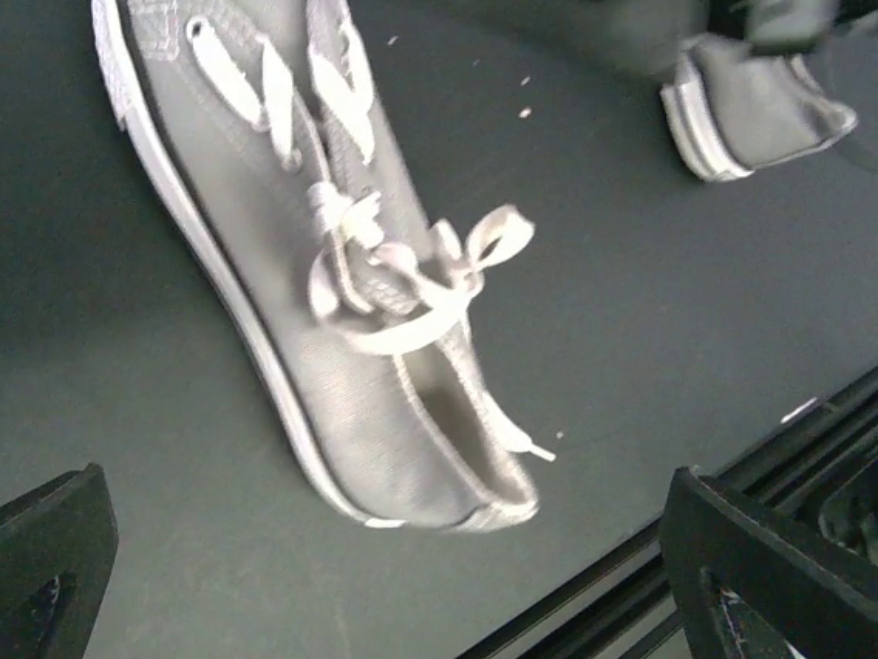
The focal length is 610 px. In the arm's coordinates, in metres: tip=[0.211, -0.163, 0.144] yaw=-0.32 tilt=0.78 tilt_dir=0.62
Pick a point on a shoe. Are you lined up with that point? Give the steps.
Shoe: at (742, 113)
Where the gripper would land if lowered straight down: (193, 440)
Offset right in the picture ~ 0.274 m
Offset up in the picture ~ 0.170 m
Picture right, in the arm's axes = (cos(yaw), sin(yaw)) = (cos(-0.32), sin(-0.32)) = (0.949, -0.315)
Picture up, in the arm's axes = (-sin(yaw), cos(yaw)) = (0.315, 0.949)
Move = offset right * picture right + offset up * picture up = 0.274 * (0.949, -0.315) + 0.170 * (0.315, 0.949) = (0.314, 0.075) m
Target = tip + move = (0.211, -0.163) + (0.314, 0.075) = (0.525, -0.088) m
Distance to move = sqrt(0.314**2 + 0.075**2) = 0.323 m
Lined up (within 0.02 m)? 0.323 >= 0.02, so no
